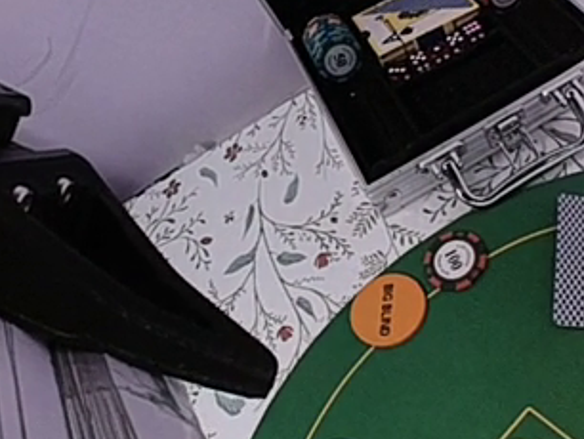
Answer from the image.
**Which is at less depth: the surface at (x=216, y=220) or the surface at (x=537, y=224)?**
the surface at (x=537, y=224)

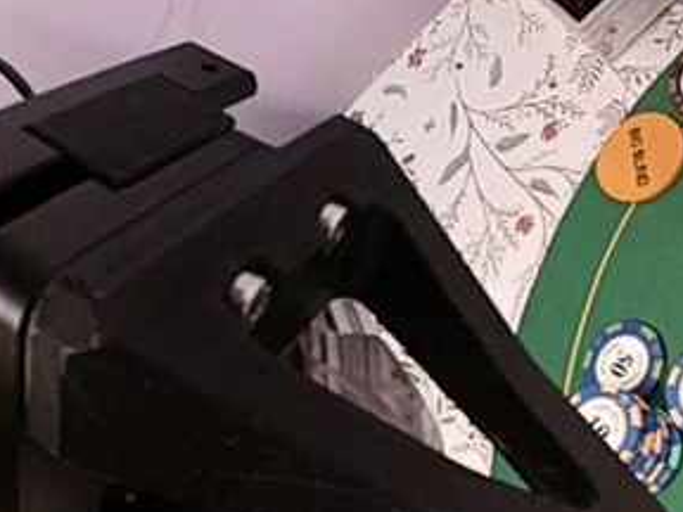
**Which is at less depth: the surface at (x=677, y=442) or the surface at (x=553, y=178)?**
the surface at (x=677, y=442)

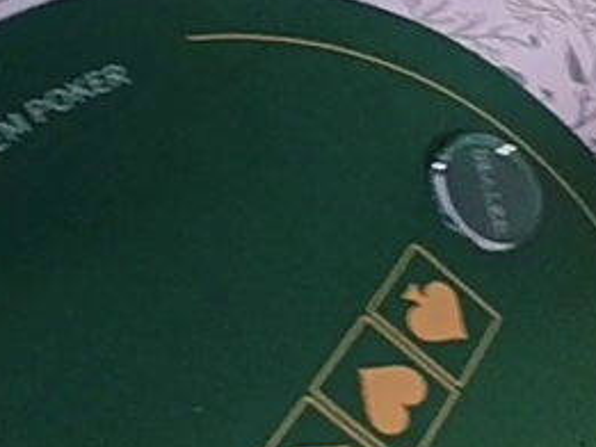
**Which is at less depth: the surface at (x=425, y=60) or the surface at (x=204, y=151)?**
the surface at (x=204, y=151)

